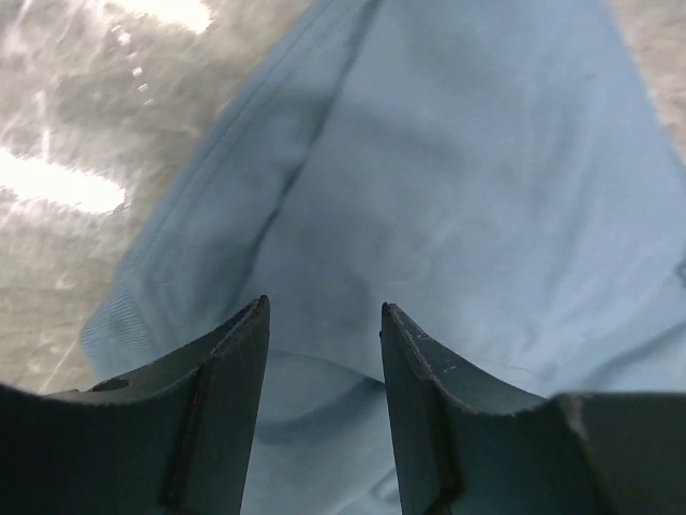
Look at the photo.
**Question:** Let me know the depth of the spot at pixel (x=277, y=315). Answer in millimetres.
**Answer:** About 167 mm.

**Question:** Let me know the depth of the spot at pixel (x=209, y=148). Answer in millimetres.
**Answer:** About 137 mm.

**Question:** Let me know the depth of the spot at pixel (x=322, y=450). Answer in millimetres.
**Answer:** About 185 mm.

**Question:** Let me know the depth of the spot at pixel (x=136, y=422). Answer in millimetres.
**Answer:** About 55 mm.

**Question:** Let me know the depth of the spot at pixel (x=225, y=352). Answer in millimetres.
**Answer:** About 95 mm.

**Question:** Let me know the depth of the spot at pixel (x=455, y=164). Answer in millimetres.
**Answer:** About 170 mm.

